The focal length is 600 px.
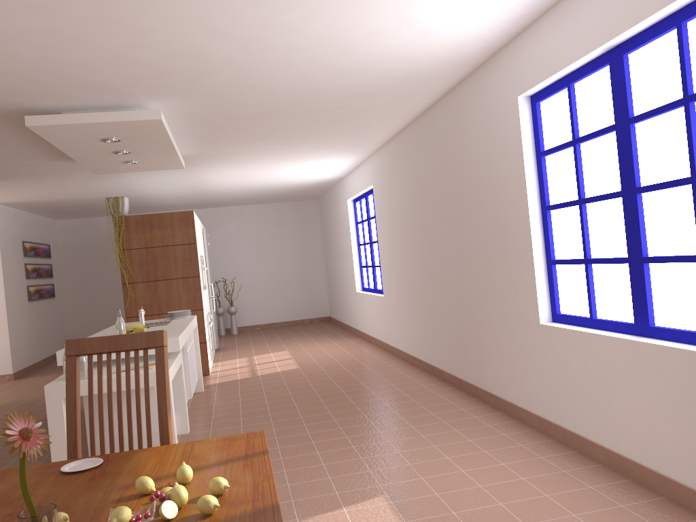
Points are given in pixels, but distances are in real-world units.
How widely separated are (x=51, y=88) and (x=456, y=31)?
2544 mm

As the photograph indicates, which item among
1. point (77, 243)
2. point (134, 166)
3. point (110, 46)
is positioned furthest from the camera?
point (77, 243)

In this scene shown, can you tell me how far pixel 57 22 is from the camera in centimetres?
288

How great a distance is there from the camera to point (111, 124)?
4.29 metres

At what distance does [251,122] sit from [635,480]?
12.9ft

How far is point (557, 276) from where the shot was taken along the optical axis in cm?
375

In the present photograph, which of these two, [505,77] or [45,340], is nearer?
[505,77]

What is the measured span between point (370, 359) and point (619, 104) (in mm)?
4817

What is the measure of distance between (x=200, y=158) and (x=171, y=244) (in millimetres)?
1206

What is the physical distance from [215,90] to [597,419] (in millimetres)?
3209

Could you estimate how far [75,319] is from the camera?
37.4 feet

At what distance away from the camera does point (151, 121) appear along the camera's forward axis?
433 cm

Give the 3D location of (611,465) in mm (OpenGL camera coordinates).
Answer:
(1384, -1073, -3167)

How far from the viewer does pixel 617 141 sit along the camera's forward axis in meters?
3.01

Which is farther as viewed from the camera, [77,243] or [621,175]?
[77,243]

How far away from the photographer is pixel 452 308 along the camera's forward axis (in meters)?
5.30

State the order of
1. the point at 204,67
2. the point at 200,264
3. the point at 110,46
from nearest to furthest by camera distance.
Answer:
the point at 110,46 → the point at 204,67 → the point at 200,264

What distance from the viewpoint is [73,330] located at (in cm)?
1140

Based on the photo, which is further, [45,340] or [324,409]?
[45,340]

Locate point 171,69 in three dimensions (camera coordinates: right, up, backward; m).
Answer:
(-1.08, 1.17, -3.70)

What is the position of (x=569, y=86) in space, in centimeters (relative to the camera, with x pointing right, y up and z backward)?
(124, 98, -338)

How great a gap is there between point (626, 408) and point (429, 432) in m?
1.45

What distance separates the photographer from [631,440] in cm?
300
